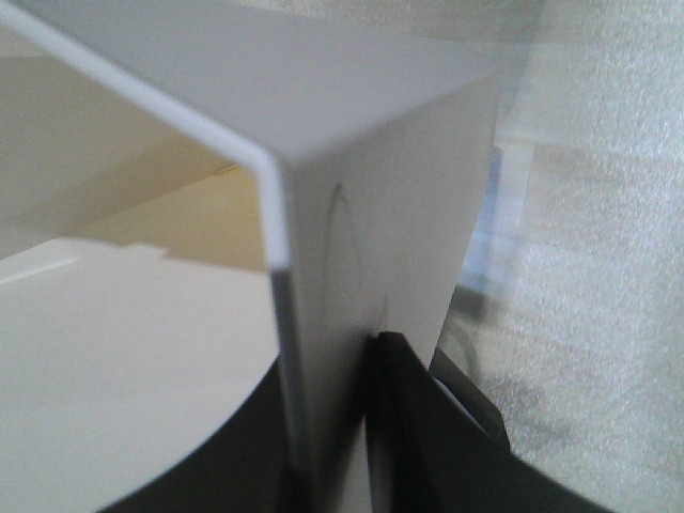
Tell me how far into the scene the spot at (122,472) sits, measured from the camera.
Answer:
Its depth is about 235 millimetres.
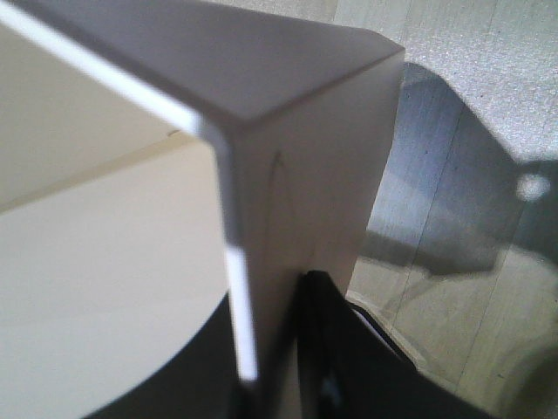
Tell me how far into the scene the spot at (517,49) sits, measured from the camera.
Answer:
Its depth is about 571 millimetres.
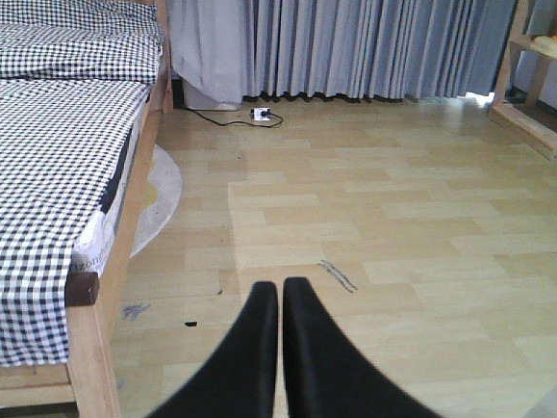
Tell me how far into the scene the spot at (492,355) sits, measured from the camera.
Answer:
Its depth is about 1352 millimetres.
